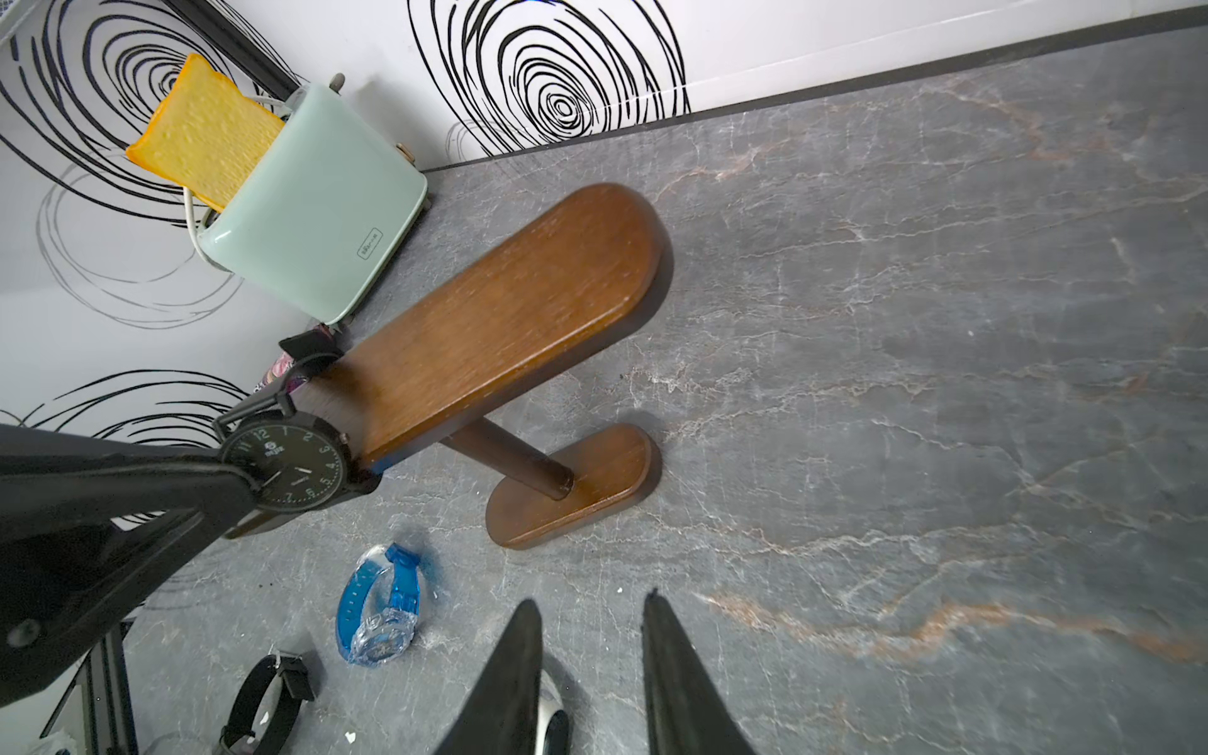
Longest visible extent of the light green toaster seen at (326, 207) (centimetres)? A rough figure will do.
Somewhere around 22cm.
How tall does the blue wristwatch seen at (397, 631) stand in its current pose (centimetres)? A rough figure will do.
It's 4cm tall.
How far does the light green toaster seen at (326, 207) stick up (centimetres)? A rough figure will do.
It's 16cm tall.
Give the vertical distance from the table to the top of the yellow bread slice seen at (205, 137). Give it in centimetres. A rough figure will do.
Its top is 23cm up.
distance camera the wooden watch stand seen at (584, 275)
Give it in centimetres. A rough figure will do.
It's roughly 13cm from the lens.
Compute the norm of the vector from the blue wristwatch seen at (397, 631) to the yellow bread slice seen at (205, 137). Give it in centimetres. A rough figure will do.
It comes to 48cm.
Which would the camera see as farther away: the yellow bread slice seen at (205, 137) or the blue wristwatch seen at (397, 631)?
I'd go with the yellow bread slice.
